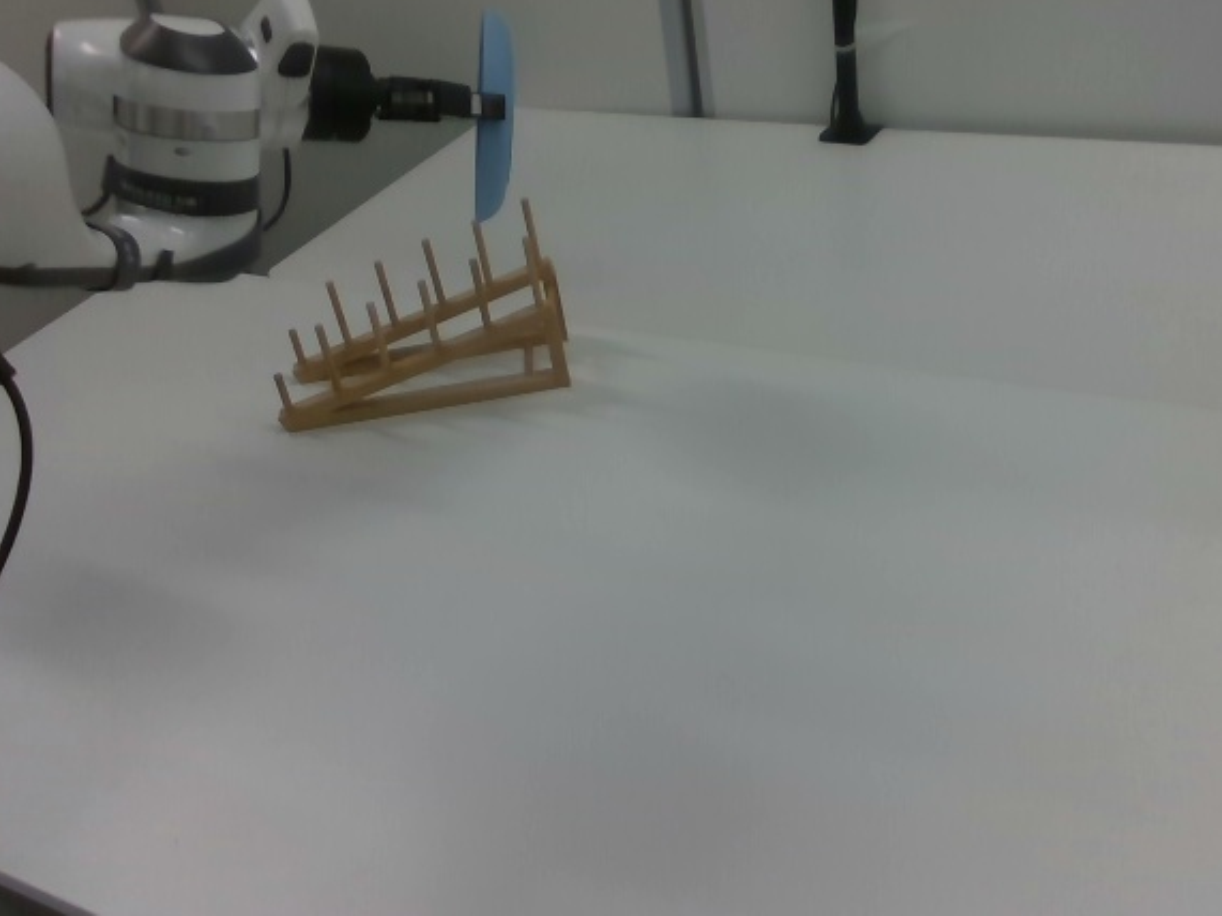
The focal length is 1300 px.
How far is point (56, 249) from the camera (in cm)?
75.8
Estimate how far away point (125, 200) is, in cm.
90.2
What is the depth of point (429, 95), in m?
1.039
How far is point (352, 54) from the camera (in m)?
1.040
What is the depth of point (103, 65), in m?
0.893
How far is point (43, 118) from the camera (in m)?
0.708
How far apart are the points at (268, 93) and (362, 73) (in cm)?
8.4
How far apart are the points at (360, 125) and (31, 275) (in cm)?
34.7
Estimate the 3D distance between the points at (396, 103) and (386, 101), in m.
0.009
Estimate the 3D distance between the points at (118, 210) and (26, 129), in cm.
21.8
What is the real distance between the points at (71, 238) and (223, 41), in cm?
20.3
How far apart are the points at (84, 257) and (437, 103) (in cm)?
34.3
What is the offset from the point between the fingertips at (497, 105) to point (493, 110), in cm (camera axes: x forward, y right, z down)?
-1.9, -0.1, 0.8
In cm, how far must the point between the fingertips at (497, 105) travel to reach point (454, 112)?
7.6
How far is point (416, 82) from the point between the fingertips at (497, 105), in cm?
8.7
